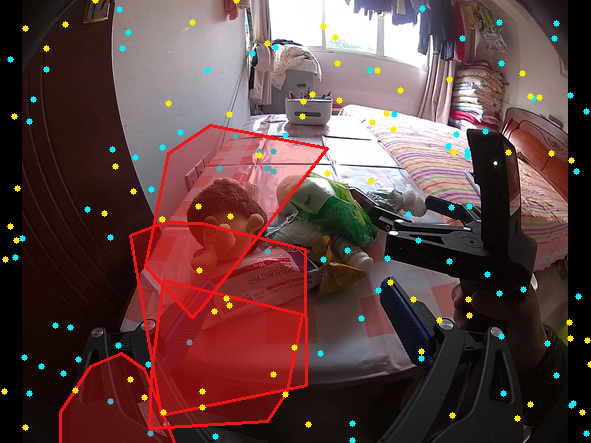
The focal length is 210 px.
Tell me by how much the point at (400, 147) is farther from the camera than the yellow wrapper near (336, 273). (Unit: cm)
The gap is 47.2 centimetres.
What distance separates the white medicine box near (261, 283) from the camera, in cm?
I'd say 23.0 centimetres.
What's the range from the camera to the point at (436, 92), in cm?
Roughly 194.1 centimetres from the viewpoint.
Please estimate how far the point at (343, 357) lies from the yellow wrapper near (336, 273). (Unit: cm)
Roughly 9.8 centimetres.
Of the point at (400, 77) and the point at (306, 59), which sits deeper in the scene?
I think the point at (400, 77).
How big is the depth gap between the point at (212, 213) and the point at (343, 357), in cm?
4.2 centimetres farther.
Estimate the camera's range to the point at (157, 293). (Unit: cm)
I'd say 23.8 centimetres.
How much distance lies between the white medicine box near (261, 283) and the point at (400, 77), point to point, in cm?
Somewhere around 314.2 centimetres.
